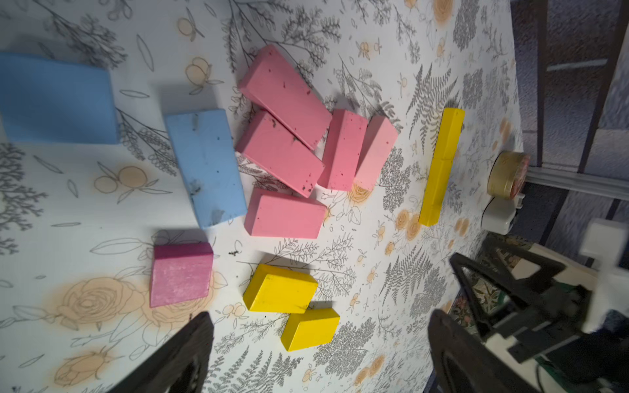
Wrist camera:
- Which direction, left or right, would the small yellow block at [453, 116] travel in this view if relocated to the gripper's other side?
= left
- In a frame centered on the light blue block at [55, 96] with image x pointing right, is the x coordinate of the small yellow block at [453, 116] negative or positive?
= positive
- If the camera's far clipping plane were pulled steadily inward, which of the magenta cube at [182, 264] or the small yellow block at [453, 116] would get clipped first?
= the small yellow block
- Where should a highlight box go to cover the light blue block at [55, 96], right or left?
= left
